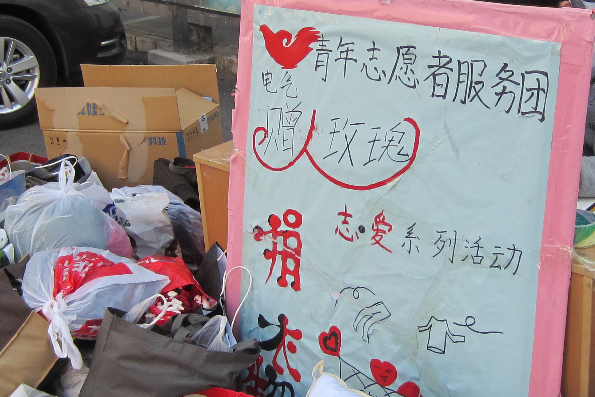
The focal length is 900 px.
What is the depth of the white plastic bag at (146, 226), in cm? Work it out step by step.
Opposite edges: (142, 186), (142, 257)
Actual size ≈ 25.9 cm
Size in the image = 257 - 186 = 71 px
Distance from the camera = focal length * actual size / size in the image = 900 * 25.9 / 71 = 328.3 cm
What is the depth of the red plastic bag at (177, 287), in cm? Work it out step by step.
Opposite edges: (147, 308), (216, 308)
Actual size ≈ 20.3 cm
Size in the image = 216 - 147 = 69 px
Distance from the camera = focal length * actual size / size in the image = 900 * 20.3 / 69 = 264.8 cm
